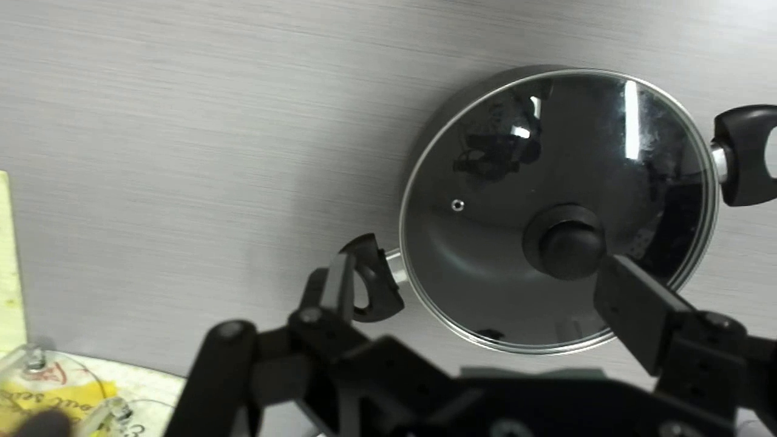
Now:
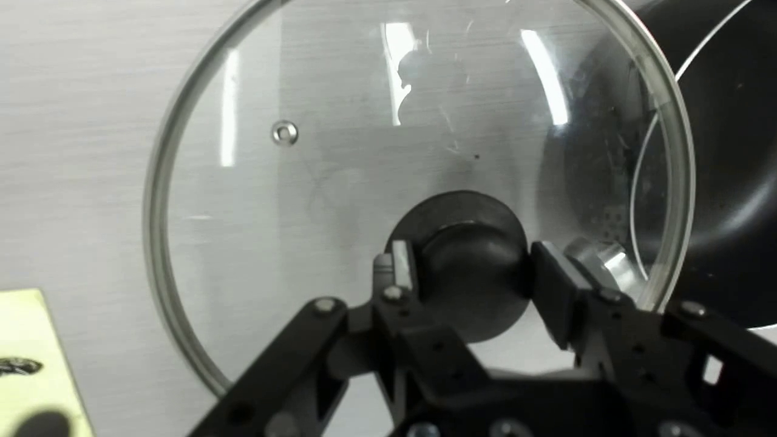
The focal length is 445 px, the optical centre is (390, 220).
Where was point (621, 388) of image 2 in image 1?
on the gripper
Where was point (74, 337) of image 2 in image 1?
[26, 217]
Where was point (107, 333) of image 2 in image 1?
[50, 220]
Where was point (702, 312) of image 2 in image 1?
on the gripper
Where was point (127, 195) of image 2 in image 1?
[82, 121]
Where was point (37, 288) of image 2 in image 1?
[7, 172]
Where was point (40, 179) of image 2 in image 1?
[24, 93]
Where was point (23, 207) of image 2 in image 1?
[9, 111]
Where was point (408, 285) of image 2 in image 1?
on the gripper
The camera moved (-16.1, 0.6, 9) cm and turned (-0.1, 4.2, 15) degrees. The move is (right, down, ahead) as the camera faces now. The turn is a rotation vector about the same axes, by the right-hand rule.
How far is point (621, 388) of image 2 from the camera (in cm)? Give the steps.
In image 1: it moves with the camera, so can't triangulate
Estimated depth ≈ 8.6 cm
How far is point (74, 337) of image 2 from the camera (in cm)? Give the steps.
In image 1: (26, 217)
Lens distortion: small
With the camera's turn undone = (26, 217) rotated by (0.1, -4.2, -15) degrees = (-19, 321)
Parallax in x = -19 - 74 = -93 px
Pixels from centre = -19 - 390 = -409 px
Depth = (focal length × move right - pixels from centre × move ahead) / parallax = (445 × (-16.1) - (-409) × 9) / (-93) = (-7164.5 - (-3681)) / (-93) = -3483.5 / (-93) = 37.5 cm
